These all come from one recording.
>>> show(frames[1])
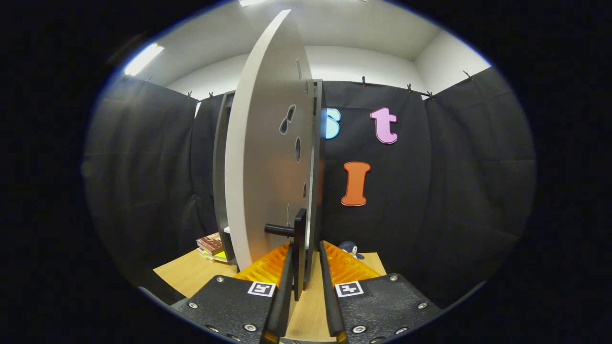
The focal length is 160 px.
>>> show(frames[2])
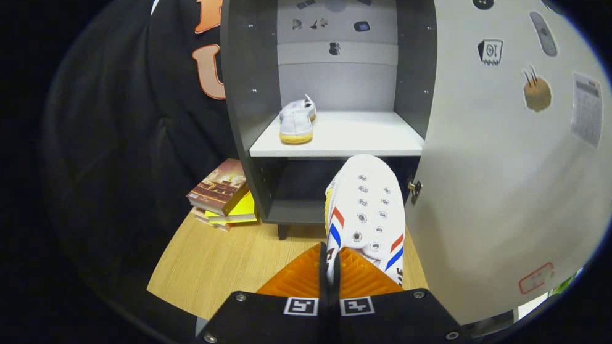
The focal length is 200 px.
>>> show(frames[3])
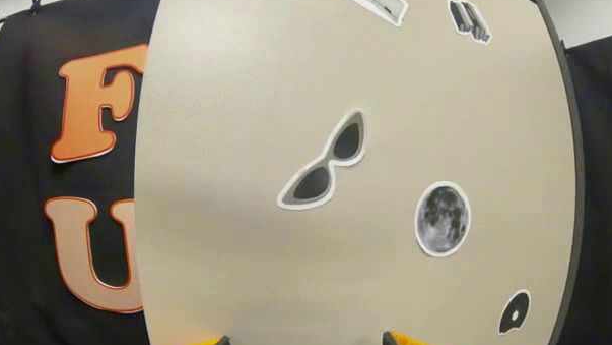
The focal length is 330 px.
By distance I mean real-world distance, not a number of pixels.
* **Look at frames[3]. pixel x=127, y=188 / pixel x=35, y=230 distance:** 253 millimeters
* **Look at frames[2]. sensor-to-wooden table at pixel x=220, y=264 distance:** 451 millimeters
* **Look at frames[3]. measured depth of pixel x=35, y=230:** 525 millimeters
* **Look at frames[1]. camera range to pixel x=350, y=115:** 789 millimeters
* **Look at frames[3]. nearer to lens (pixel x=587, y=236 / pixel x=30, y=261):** Pixel x=30, y=261
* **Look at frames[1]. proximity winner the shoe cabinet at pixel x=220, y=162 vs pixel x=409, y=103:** The shoe cabinet at pixel x=220, y=162
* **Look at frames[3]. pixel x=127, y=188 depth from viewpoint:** 595 millimeters
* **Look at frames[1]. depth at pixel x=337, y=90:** 789 millimeters
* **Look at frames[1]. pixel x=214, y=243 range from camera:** 662 millimeters
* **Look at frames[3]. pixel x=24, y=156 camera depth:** 541 millimeters
